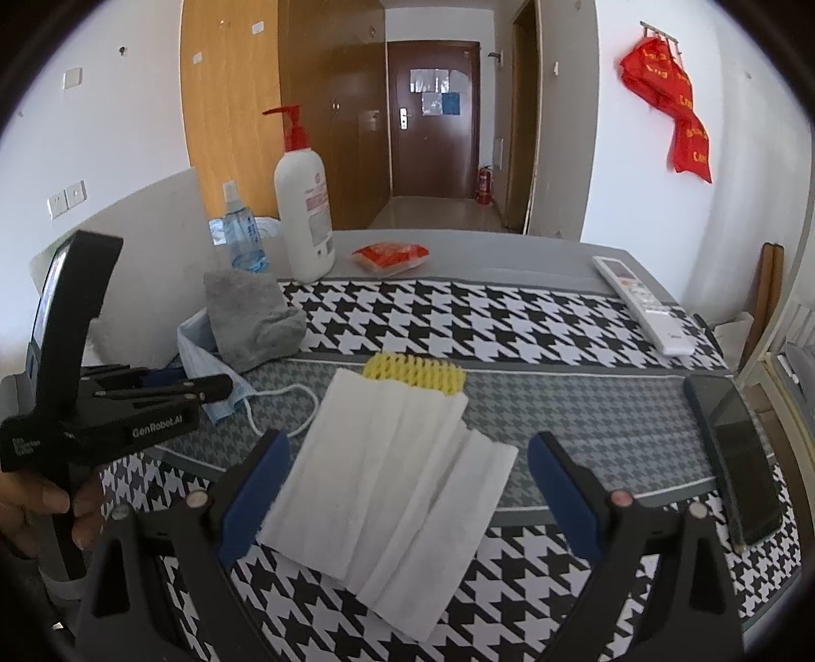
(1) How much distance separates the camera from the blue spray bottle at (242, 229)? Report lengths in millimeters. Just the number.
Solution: 331
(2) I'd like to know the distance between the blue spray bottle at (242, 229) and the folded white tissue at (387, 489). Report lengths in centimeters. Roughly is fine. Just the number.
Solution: 35
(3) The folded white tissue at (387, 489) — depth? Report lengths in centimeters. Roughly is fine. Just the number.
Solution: 14
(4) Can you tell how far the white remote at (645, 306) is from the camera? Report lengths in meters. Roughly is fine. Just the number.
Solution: 0.25
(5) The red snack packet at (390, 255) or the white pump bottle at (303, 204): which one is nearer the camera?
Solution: white pump bottle
